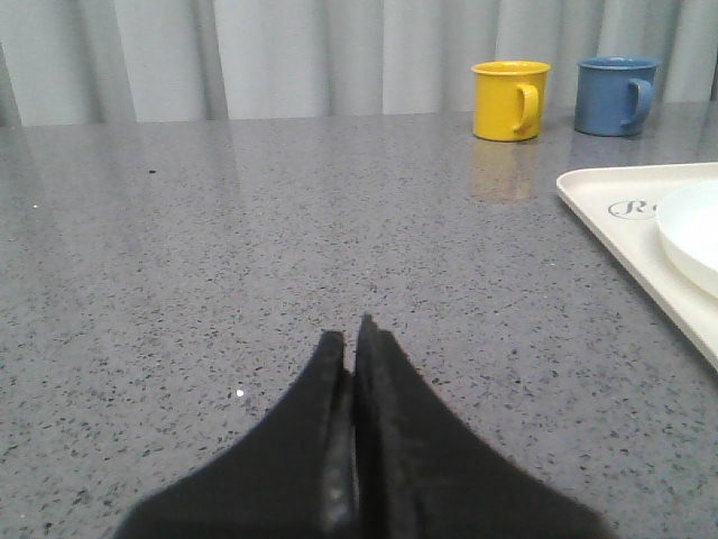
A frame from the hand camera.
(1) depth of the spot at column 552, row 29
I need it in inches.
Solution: It's 26.3 inches away.
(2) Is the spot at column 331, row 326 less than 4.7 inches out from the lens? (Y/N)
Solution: N.
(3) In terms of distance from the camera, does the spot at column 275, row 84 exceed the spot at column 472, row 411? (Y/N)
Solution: Y.
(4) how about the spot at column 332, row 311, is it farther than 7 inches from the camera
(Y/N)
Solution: Y.
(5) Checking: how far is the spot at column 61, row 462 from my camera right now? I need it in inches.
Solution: Roughly 7.9 inches.
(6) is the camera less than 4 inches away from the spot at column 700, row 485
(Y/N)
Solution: N.
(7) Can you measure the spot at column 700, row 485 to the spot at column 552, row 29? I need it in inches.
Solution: Roughly 23.9 inches in a straight line.
